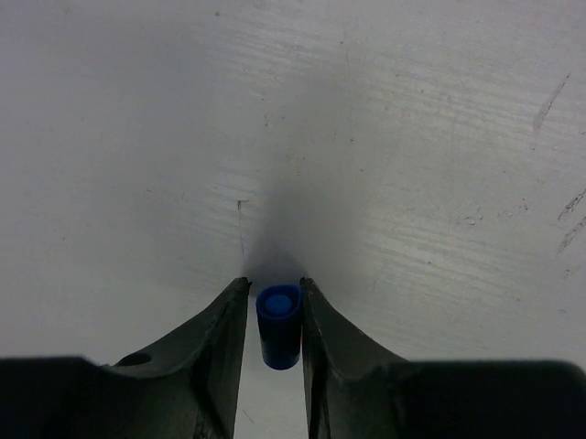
### Point (435, 92) is how far from the camera? No need to be exact.
119mm

### Please report the distance between the lens and point (14, 143). No need to be exact.
141mm

### Point (534, 23) is it farther from camera than point (152, 314)?
no

### How far is point (310, 102) from me, looking through this camera? No need to be exact.
124mm

